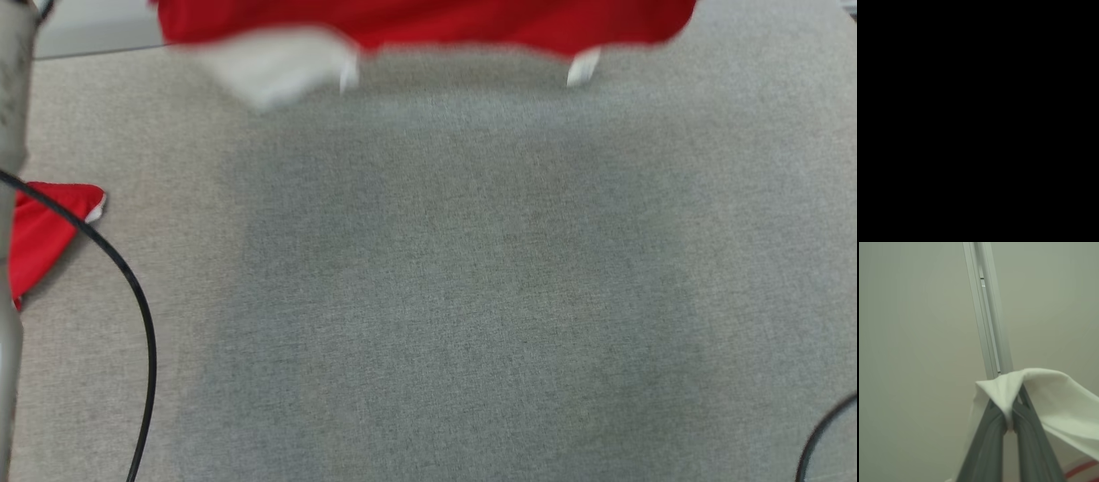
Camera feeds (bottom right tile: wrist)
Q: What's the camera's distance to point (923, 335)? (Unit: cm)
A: I'd estimate 47.0 cm.
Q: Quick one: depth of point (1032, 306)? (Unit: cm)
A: The depth is 50.7 cm.
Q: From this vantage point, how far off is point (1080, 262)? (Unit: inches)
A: Looks like 21.0 in.
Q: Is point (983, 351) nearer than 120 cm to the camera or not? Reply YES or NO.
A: YES
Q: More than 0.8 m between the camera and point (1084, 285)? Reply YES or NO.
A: NO
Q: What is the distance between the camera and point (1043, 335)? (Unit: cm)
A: It's roughly 50.7 cm from the lens.
